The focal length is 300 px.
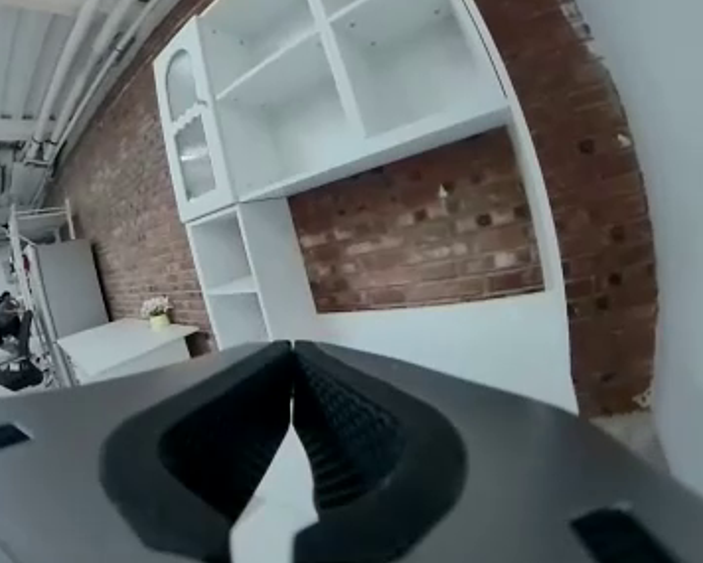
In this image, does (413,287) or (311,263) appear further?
(311,263)

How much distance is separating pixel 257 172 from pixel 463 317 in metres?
0.722

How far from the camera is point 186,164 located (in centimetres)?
82.0

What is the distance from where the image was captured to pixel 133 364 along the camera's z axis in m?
1.178

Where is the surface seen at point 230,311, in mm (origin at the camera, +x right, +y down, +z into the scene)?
(-422, 118, 1015)

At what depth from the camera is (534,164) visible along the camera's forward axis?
1.498 feet

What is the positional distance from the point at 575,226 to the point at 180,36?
132.9cm

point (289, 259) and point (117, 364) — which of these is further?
point (117, 364)

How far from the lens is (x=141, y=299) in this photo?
6.099ft

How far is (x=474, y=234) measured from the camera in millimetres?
829

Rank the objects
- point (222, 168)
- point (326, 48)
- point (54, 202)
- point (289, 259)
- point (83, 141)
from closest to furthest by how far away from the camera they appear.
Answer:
point (326, 48), point (222, 168), point (289, 259), point (83, 141), point (54, 202)

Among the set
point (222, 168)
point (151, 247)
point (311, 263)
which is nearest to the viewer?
point (222, 168)

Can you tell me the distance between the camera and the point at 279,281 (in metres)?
0.891

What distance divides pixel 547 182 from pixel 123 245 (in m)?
2.459

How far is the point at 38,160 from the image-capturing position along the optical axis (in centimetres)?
190.6

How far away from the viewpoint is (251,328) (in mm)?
1086

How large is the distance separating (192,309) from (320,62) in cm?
143.6

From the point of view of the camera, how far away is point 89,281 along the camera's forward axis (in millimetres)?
2059

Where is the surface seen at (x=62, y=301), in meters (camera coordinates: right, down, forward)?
(-2.330, 0.322, 1.825)

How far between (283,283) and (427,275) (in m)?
0.440

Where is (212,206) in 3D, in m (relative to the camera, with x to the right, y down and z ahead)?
(-0.413, -0.211, 0.801)

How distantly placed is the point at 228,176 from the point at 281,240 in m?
0.265

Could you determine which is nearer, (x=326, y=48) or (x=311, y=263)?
(x=326, y=48)
